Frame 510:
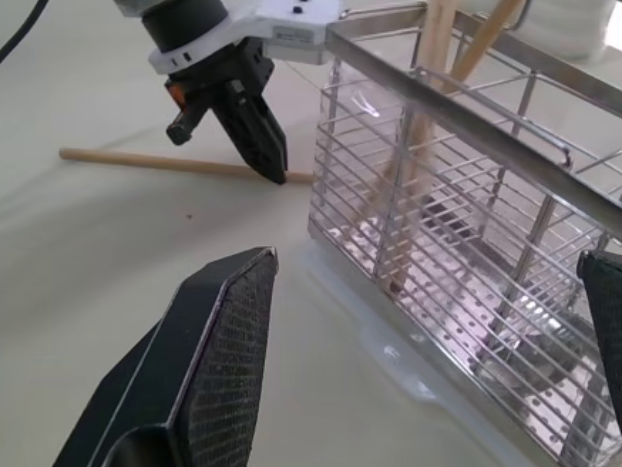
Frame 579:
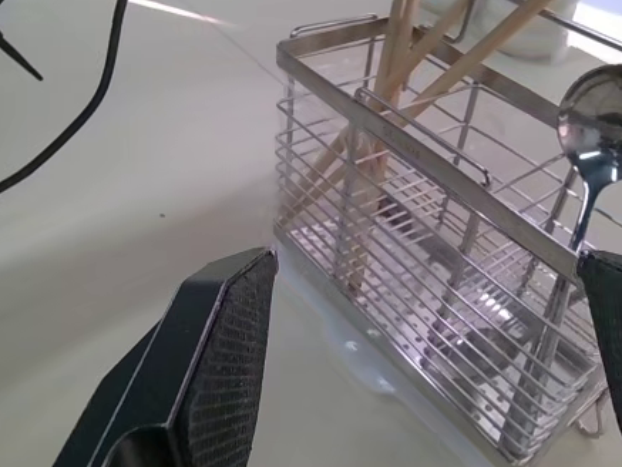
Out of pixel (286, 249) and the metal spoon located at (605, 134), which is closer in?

the metal spoon located at (605, 134)

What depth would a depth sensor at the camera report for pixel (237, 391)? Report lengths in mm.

78 millimeters

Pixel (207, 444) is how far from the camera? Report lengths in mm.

66 millimeters

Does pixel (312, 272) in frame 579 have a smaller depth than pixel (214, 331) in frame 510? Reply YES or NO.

NO

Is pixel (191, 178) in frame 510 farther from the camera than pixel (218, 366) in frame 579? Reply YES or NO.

YES

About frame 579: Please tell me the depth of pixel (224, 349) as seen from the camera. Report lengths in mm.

73 millimeters

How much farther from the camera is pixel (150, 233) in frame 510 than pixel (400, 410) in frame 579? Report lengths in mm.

64 millimeters

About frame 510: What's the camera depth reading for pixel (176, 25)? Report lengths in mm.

330 millimeters

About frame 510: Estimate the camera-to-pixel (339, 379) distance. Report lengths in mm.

283 millimeters

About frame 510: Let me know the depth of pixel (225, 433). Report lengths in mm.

73 millimeters

